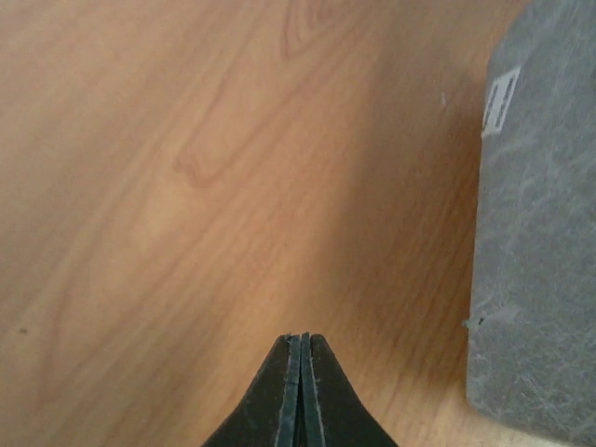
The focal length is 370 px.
does pixel (122,268) exceed 0.099 meters in distance from the camera -> Yep
pixel (322,47) vs pixel (211,336), which is further away -> pixel (322,47)
Would you say pixel (36,341) or pixel (346,113) is farther from the camera? -> pixel (346,113)
In this picture, how far from the camera is pixel (442,356) (meters)? Number only. -> 0.143
Can you measure pixel (322,47) to pixel (122,268) (meters)? Number only. -> 0.157
Check: pixel (186,123) nearer than 0.09 meters to camera? -> Nope
